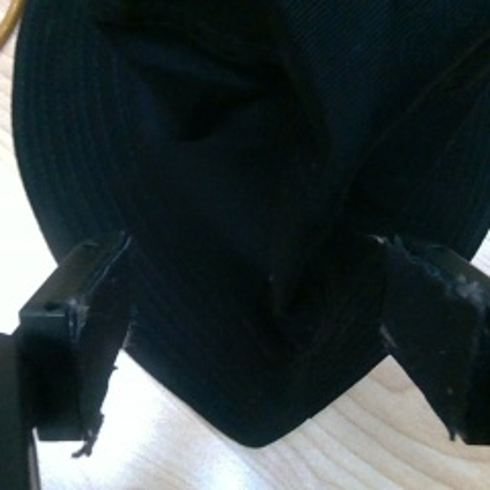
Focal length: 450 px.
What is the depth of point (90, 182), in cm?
20.3
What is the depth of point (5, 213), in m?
0.21
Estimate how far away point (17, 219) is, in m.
0.21
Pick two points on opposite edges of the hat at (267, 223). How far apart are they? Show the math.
Actual size ~ 21.9 cm
Edge pixels: (39, 223), (488, 223)
Size in pixels = 488 - 39 = 449 px
